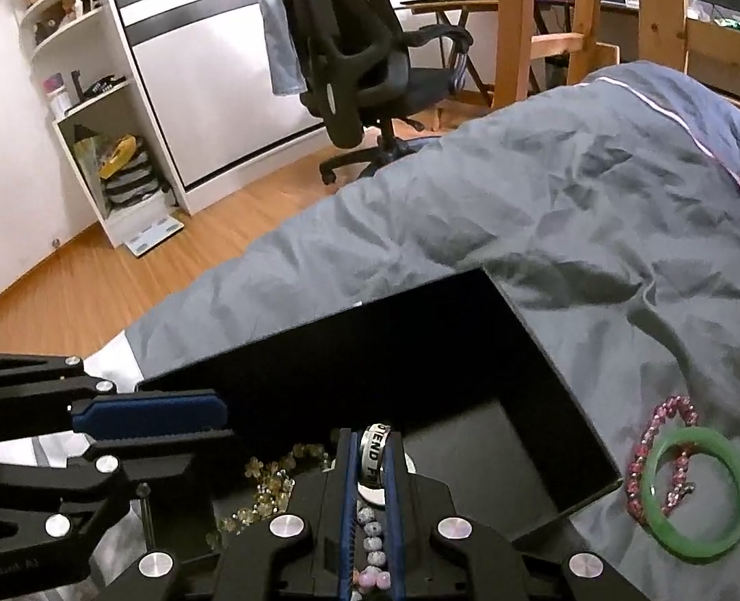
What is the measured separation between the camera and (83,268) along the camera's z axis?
68.05 inches

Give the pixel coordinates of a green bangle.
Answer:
(700, 497)

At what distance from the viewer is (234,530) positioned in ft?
0.562

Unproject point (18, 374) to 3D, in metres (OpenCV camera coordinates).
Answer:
(-0.142, 0.025, 0.125)

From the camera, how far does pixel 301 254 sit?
271 mm

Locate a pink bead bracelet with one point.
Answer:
[636,476]

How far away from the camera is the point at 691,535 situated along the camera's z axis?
0.449ft

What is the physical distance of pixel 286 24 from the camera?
1.095 metres

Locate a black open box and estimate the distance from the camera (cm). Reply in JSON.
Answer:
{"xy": [537, 381], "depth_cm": 16.8}

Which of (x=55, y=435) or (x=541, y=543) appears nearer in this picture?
(x=541, y=543)

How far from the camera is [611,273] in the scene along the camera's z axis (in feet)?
0.805

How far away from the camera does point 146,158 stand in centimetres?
177.9

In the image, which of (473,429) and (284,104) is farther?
(284,104)

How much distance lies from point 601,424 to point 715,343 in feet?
0.323

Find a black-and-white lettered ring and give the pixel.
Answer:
[374, 457]

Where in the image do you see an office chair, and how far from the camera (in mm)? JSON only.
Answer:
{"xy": [360, 60], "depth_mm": 1176}

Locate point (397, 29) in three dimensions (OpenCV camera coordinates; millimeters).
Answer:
(81, -853, 1125)

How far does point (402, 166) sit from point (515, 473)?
0.241 m

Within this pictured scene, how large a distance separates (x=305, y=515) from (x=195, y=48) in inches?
79.62

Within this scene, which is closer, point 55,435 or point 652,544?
point 652,544

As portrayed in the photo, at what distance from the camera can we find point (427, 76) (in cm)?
133.5

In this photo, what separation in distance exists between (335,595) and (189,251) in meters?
1.679
